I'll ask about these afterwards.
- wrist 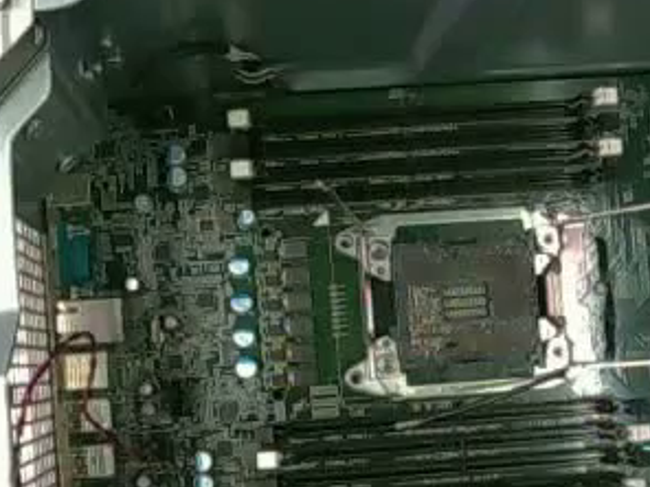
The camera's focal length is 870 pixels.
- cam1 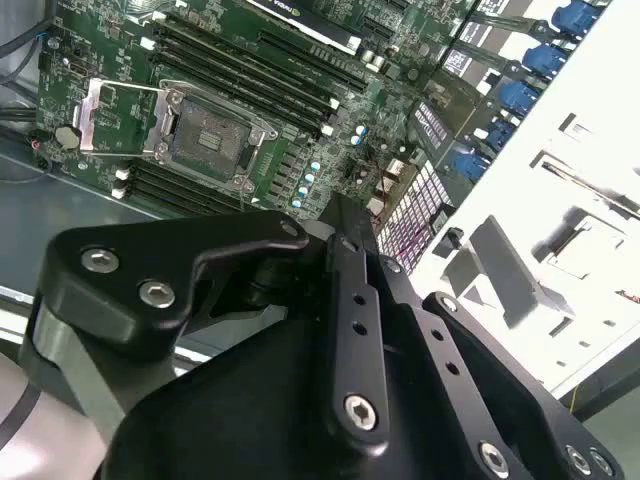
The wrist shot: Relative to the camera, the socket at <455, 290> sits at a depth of 35.8 centimeters.
